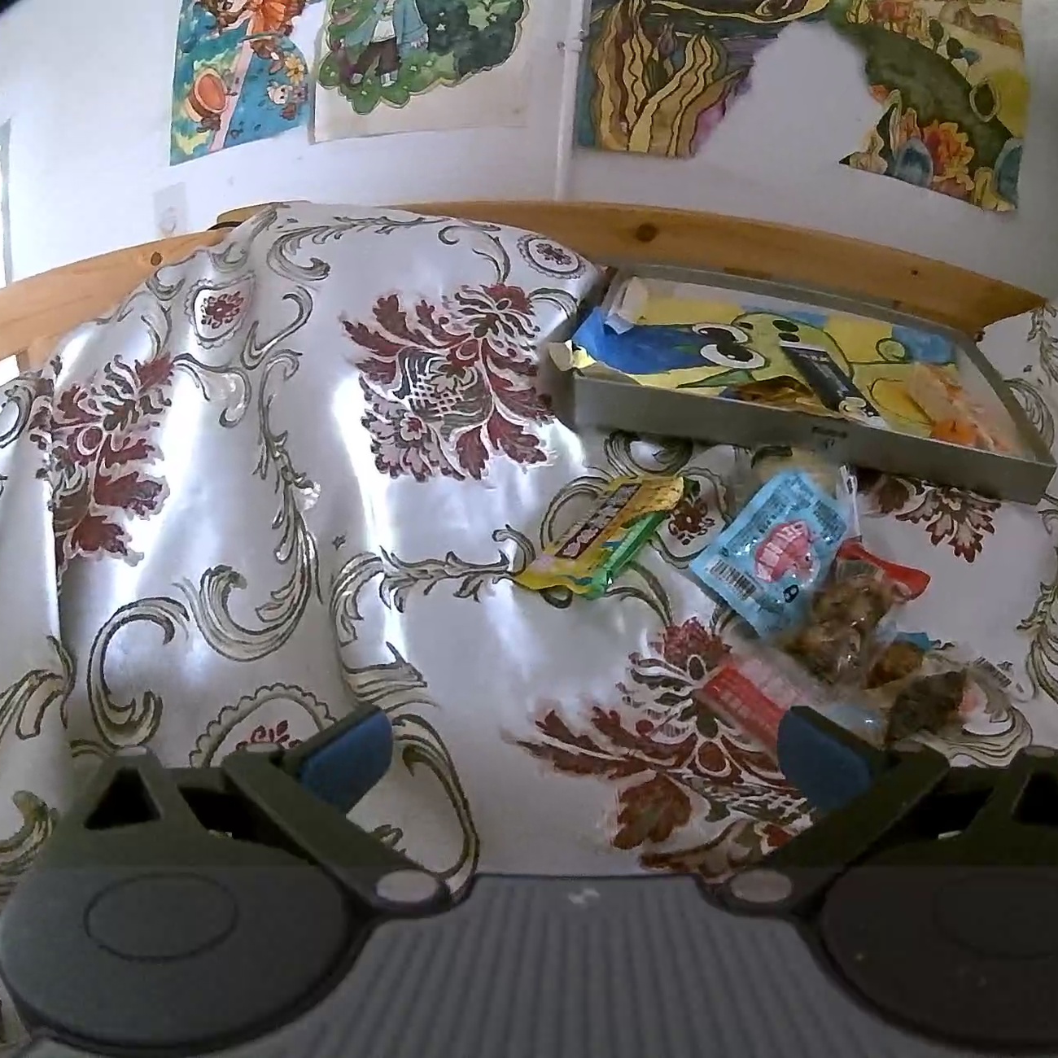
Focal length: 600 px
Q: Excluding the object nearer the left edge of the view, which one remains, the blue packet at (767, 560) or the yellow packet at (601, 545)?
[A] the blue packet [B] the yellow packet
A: A
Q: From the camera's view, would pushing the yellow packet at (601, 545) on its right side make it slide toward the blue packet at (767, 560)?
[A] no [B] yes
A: A
